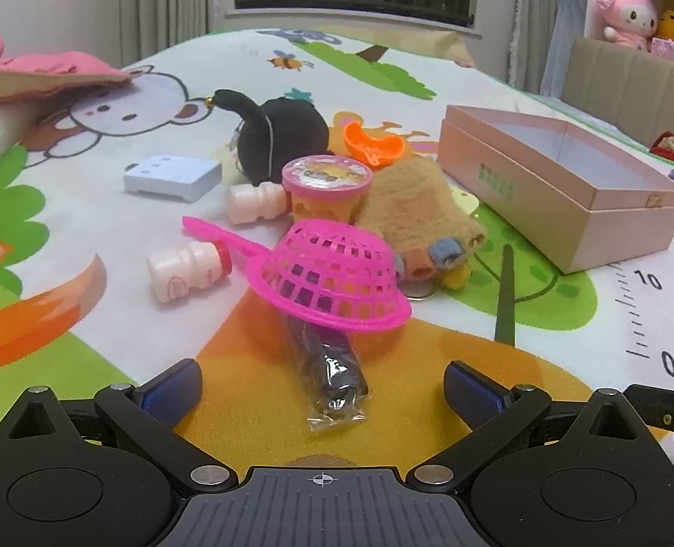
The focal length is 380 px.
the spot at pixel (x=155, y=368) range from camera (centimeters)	15
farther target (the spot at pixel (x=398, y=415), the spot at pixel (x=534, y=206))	spot at pixel (x=534, y=206)
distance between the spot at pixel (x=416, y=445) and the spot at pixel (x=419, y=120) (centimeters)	50
